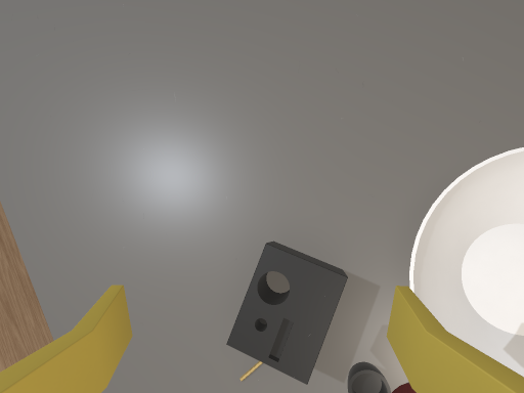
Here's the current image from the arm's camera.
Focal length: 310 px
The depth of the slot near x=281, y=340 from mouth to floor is 0.7 centimetres.
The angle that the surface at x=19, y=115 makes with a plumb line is 90 degrees.
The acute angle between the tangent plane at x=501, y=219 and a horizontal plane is 38 degrees.
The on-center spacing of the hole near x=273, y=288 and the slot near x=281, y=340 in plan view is 3.8 centimetres.
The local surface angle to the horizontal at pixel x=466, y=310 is 38 degrees.
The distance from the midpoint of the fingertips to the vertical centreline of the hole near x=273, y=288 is 1.8 centimetres.
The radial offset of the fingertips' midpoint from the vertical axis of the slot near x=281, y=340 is 5.2 centimetres.
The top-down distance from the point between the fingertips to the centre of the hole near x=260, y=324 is 4.7 centimetres.
